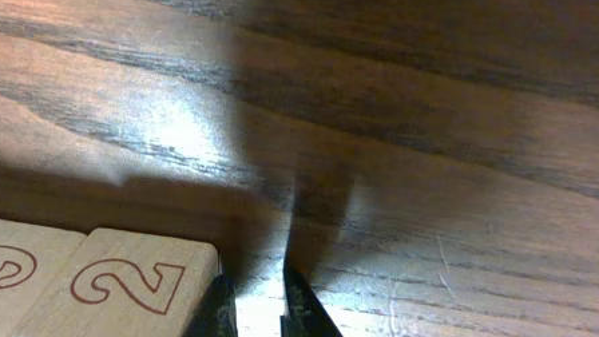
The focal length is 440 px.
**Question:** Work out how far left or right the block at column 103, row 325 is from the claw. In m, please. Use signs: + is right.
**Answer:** -0.024

